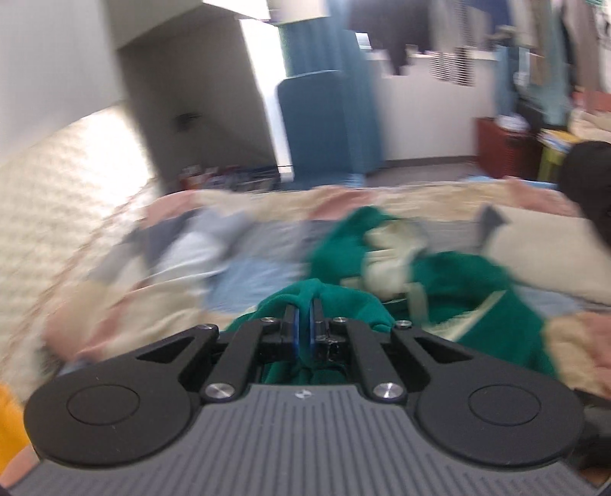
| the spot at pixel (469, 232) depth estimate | 64 centimetres |
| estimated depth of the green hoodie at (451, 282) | 51 centimetres |
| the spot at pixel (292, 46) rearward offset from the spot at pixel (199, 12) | 99 centimetres |
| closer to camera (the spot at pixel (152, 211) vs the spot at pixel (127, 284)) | The spot at pixel (127, 284) |
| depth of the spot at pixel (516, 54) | 108 centimetres |
